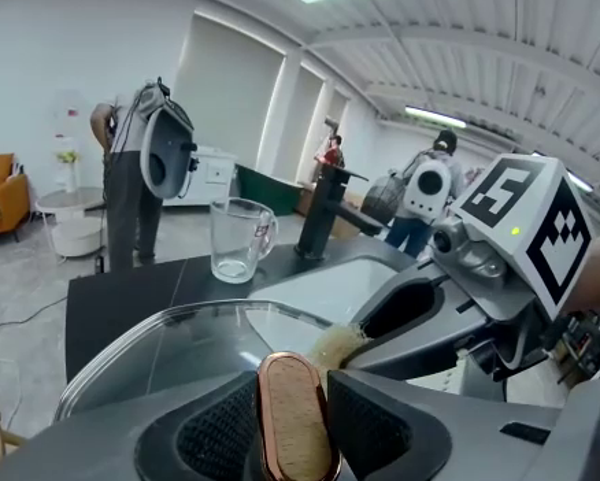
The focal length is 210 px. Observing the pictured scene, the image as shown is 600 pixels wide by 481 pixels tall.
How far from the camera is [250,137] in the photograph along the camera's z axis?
3109 mm

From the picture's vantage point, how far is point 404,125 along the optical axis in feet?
14.327

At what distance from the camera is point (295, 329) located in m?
0.218

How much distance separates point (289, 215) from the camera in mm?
3483

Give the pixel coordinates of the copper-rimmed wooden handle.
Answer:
[295, 393]

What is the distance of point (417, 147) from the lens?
14.189 ft

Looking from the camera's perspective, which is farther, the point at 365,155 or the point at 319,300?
the point at 365,155

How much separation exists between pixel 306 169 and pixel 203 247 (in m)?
2.971

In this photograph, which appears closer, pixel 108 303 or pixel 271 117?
pixel 108 303

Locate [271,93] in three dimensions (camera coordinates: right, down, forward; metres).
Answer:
(-0.414, -2.343, 3.003)

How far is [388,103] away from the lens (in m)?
4.185

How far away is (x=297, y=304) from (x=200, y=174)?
2.441 m

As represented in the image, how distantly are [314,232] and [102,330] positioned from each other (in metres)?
0.354

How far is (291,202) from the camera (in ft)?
11.222

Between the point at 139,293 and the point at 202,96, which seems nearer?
the point at 139,293

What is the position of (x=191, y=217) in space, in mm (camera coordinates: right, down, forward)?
(-1271, -301, 2273)

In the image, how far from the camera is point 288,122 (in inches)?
134.85

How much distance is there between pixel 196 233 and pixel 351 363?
7.038ft
